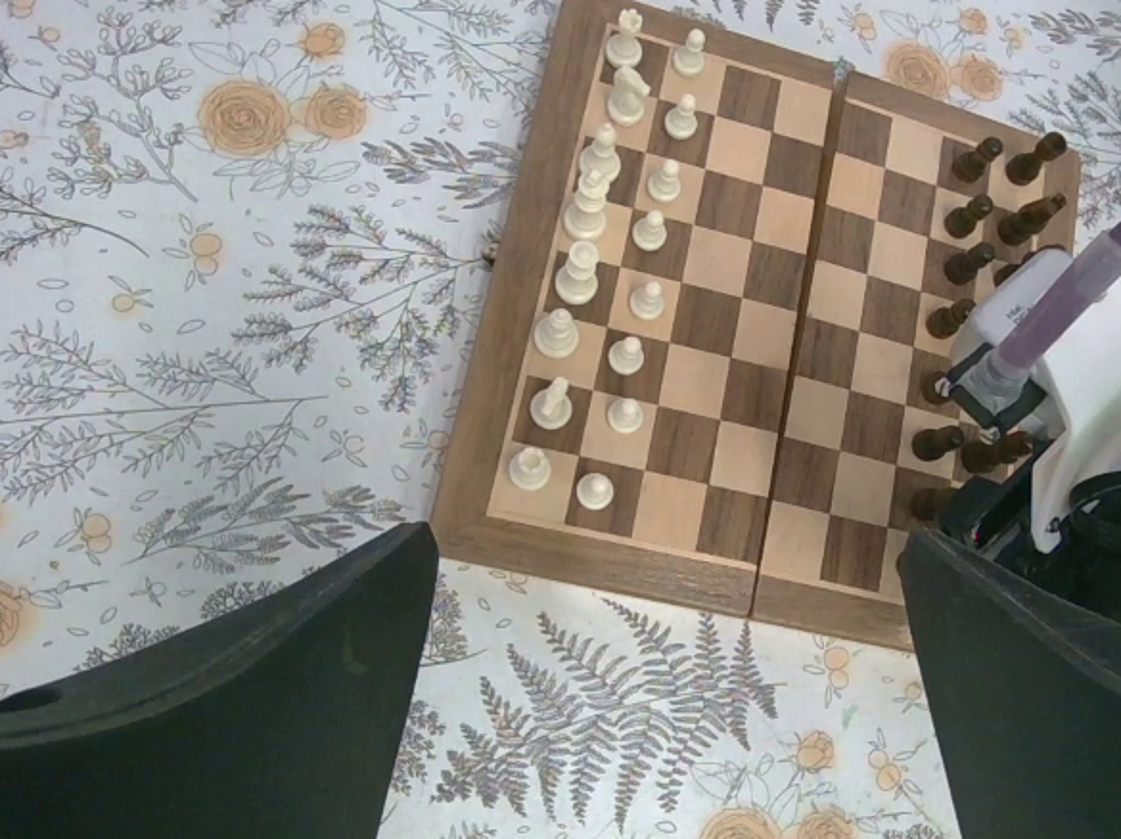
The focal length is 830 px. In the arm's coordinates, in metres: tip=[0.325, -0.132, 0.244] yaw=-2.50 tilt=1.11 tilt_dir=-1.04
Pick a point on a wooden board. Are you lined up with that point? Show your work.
Wooden board: pixel (665, 546)
Where the gripper would land, going straight down: (562, 593)
Error right in the picture ≈ 0.042 m
Error up in the picture ≈ 0.021 m
Picture right, in the arm's axes = (cos(yaw), sin(yaw)) = (cos(-2.50), sin(-2.50)) = (-0.801, -0.598)
Picture up, in the arm's axes = (-sin(yaw), cos(yaw)) = (0.598, -0.801)
Move = error right × picture right + error up × picture up = 0.042 × (-0.801, -0.598) + 0.021 × (0.598, -0.801) = (-0.021, -0.042) m
Target = tip + move = (0.325, -0.132) + (-0.021, -0.042) = (0.304, -0.174) m
Distance to move = √((-0.021)² + (-0.042)²) = 0.047 m
Lined up (within 0.02 m)? 0.047 ≥ 0.02, so no
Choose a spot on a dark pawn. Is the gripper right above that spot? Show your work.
Dark pawn: pixel (1028, 163)
Where the gripper would land, going straight down: (562, 593)
Error right in the picture ≈ 0.230 m
Error up in the picture ≈ 0.225 m
Picture right, in the arm's axes = (cos(yaw), sin(yaw)) = (cos(-2.50), sin(-2.50)) = (-0.801, -0.598)
Picture up, in the arm's axes = (-sin(yaw), cos(yaw)) = (0.598, -0.801)
Move = error right × picture right + error up × picture up = 0.230 × (-0.801, -0.598) + 0.225 × (0.598, -0.801) = (-0.050, -0.318) m
Target = tip + move = (0.325, -0.132) + (-0.050, -0.318) = (0.275, -0.450) m
Distance to move = √((-0.050)² + (-0.318)²) = 0.322 m
Lined up (within 0.02 m)? 0.322 ≥ 0.02, so no
